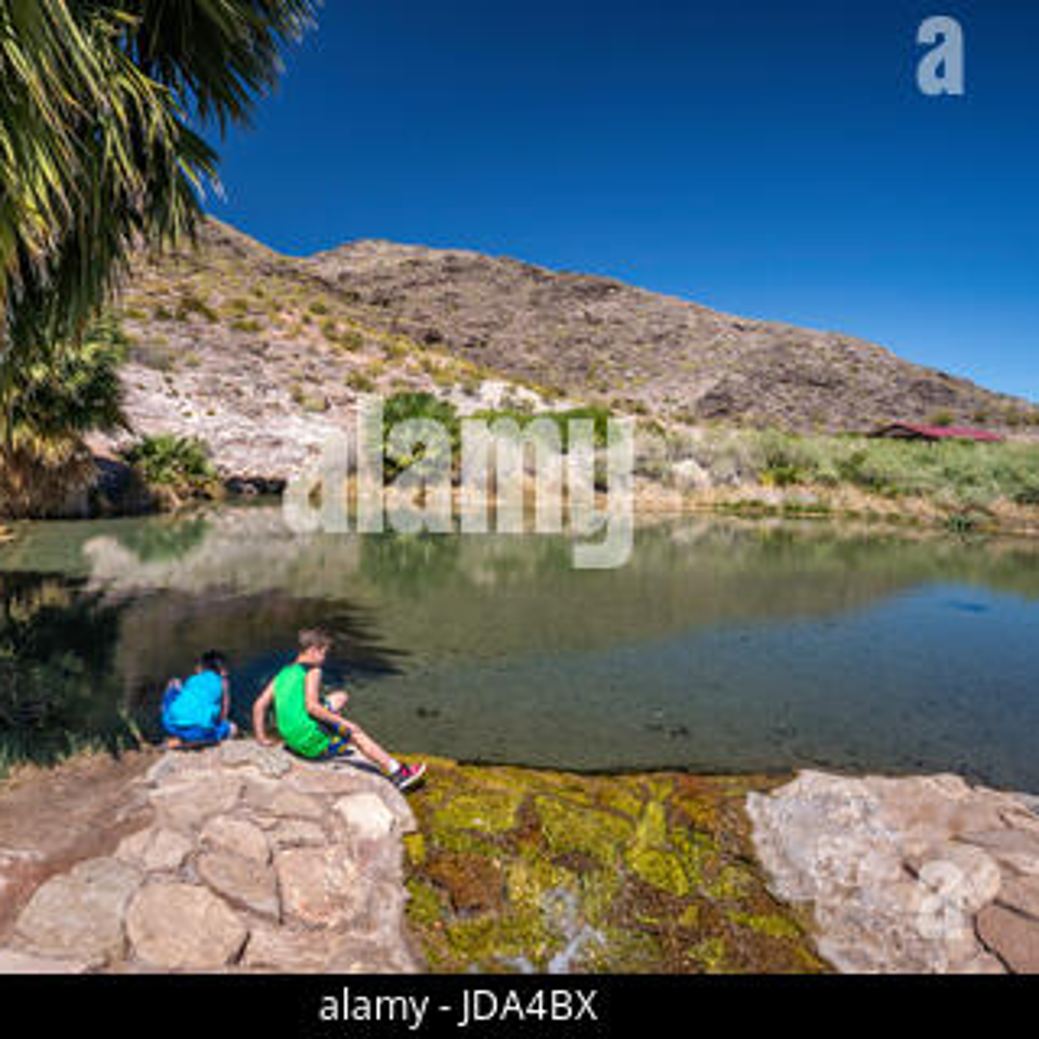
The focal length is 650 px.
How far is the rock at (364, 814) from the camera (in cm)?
367.9
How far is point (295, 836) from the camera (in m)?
3.363
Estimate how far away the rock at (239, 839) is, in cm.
320.5
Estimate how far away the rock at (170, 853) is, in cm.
309.4
